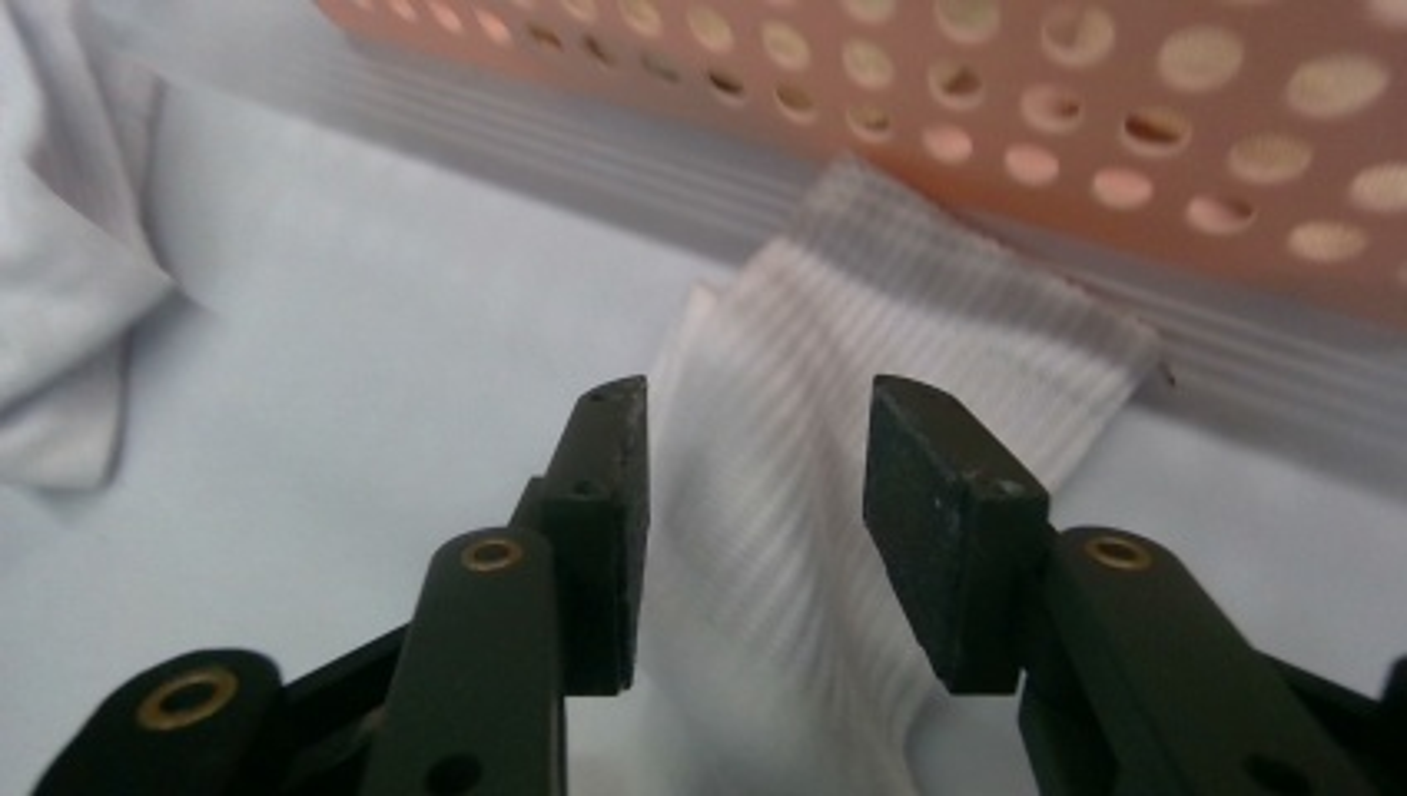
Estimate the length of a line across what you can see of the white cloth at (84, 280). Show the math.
Actual size ≈ 11.5 cm
Endpoints: (84, 54), (84, 485)
Size in the image = 485 − 54 = 431 px
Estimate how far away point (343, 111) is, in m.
0.200
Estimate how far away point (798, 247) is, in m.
0.144
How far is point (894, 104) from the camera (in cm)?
12.9
